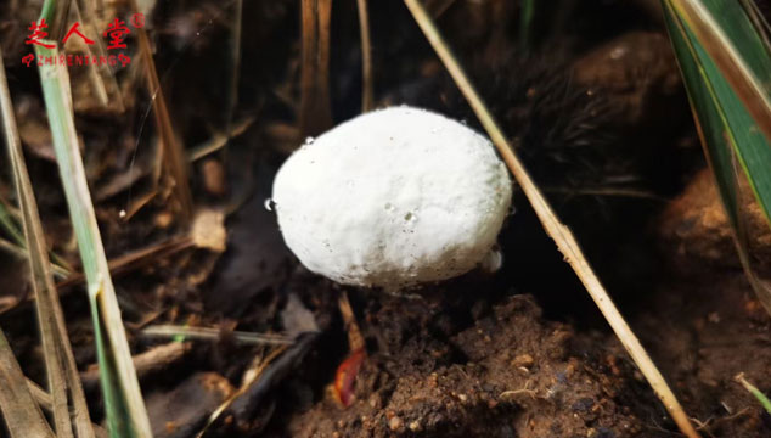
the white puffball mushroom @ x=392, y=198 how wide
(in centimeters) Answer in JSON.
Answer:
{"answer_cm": 3.9}
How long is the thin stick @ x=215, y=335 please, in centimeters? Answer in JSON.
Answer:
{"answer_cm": 2.8}
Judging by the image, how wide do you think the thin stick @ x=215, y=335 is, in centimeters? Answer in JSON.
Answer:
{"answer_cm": 0.2}
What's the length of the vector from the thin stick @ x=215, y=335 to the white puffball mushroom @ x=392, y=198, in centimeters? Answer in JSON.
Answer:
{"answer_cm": 4.6}
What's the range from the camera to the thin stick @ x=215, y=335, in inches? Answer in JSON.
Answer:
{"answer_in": 5.7}
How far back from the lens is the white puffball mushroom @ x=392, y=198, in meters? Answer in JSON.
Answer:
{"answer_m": 0.123}
